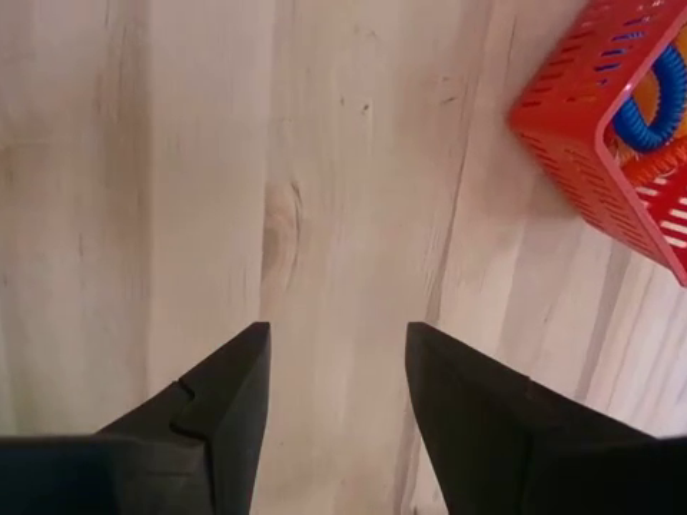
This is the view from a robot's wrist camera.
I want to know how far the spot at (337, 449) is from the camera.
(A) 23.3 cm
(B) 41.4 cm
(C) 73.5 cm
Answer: (A) 23.3 cm
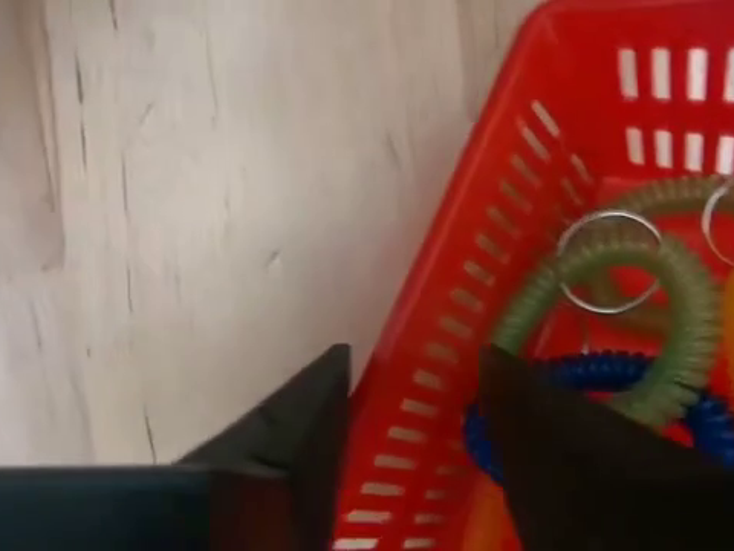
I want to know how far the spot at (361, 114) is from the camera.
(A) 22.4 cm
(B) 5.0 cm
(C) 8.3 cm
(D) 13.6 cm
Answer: (D) 13.6 cm
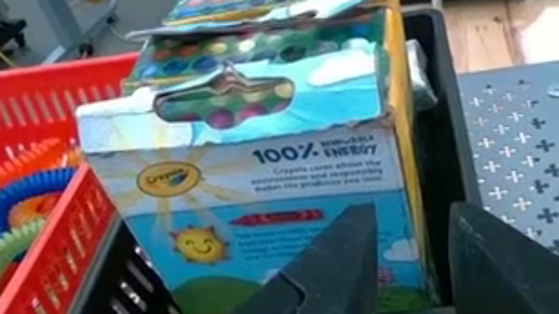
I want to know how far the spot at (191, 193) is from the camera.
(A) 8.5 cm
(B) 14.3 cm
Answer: (B) 14.3 cm
